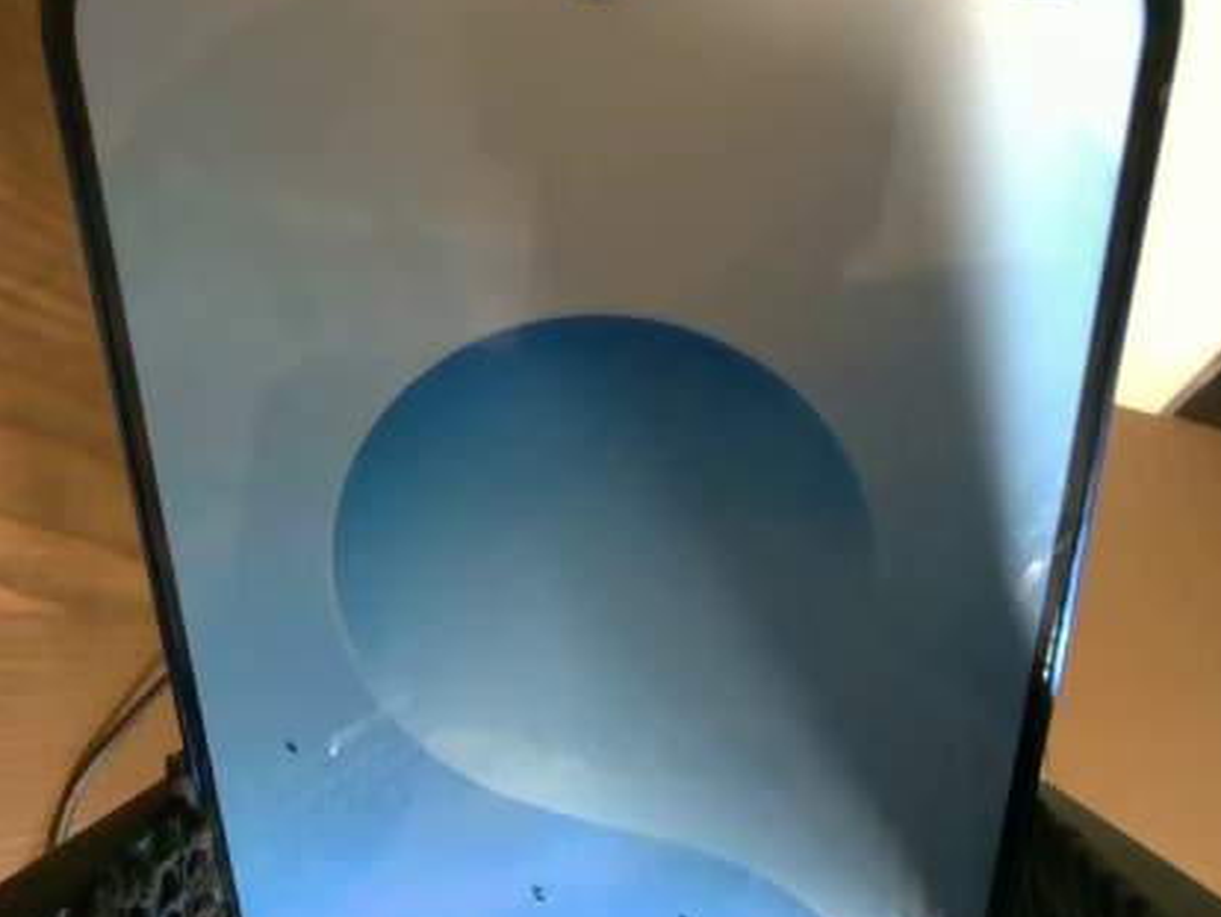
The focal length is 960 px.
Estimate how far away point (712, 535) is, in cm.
7.4
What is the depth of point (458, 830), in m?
0.085
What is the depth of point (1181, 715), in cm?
72.7
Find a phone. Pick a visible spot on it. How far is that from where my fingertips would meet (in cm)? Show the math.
Where the fingertips would meet: at (605, 836), depth ≈ 9.5 cm
Phone: at (611, 260), depth ≈ 6.7 cm
Ahead = object depth - fingertip depth = 6.7 - 9.5 = -2.8 cm
Right of the fingertips ≈ 0.1 cm
Down from the fingertips ≈ -5.0 cm
Total distance = √(ahead² + right² + down²) = √((-2.8)² + 0.1² + (-5.0)²) = 5.7 cm
